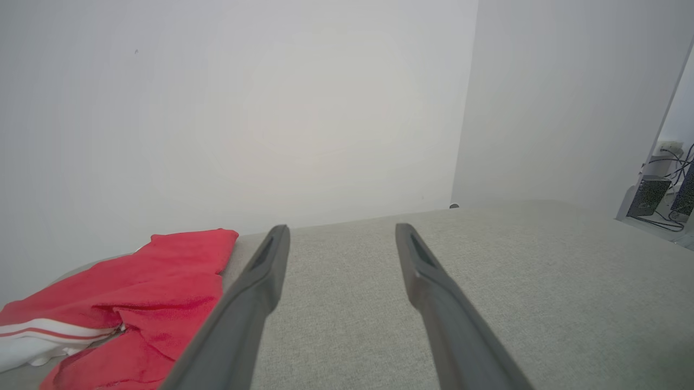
Q1. Is the spot at pixel (415, 273) less than 4.8 centimetres from the camera?
A1. Nope.

Q2. Distance of the spot at pixel (224, 240) from the lens in cm? No need to be exact.
A2. 39 centimetres.

Q3. How much is the distance from the spot at pixel (224, 240) to the spot at pixel (594, 84) in cm? No need to be exact.
A3. 120 centimetres.

Q4. Say the depth of the spot at pixel (520, 164). (Unit: cm) No need to be exact.
A4. 93 centimetres.

Q5. What's the distance from my viewpoint to the spot at pixel (593, 254) in cm? No need to be exact.
A5. 40 centimetres.

Q6. Which one is less deep in the scene, the spot at pixel (594, 84) or the spot at pixel (81, 274)?
A6. The spot at pixel (81, 274).

